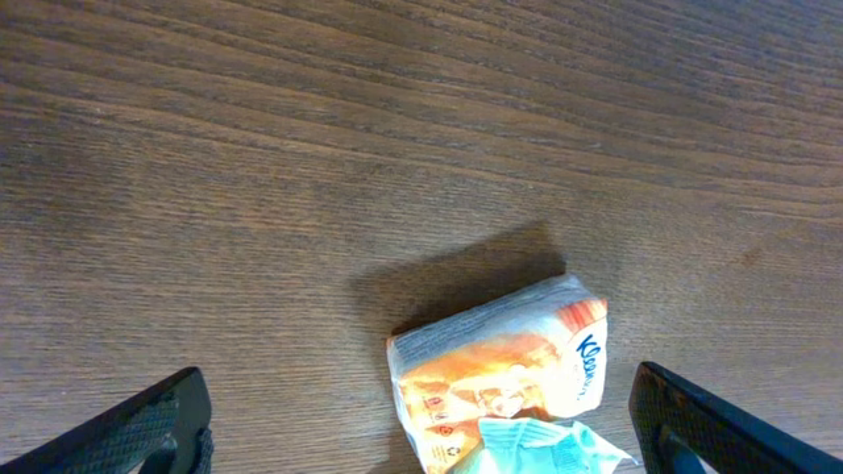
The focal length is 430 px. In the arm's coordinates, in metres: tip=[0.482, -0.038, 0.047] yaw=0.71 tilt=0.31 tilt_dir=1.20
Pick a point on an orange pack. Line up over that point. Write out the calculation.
Orange pack: at (507, 361)
Going straight down, the gripper lands at: (374, 288)
Error right in the picture ≈ 0.038 m
Error up in the picture ≈ -0.018 m
Picture right, in the arm's axes = (cos(yaw), sin(yaw)) = (cos(0.71), sin(0.71)) = (0.758, 0.652)
Picture up, in the arm's axes = (-sin(yaw), cos(yaw)) = (-0.652, 0.758)
Move = error right * picture right + error up * picture up = 0.038 * (0.758, 0.652) + (-0.018) * (-0.652, 0.758) = (0.041, 0.011) m
Goal = tip + move = (0.482, -0.038) + (0.041, 0.011) = (0.523, -0.027) m
Distance to move = sqrt(0.041^2 + 0.011^2) = 0.042 m
Lined up to begin with (within 0.02 m)? 0.042 >= 0.02, so no
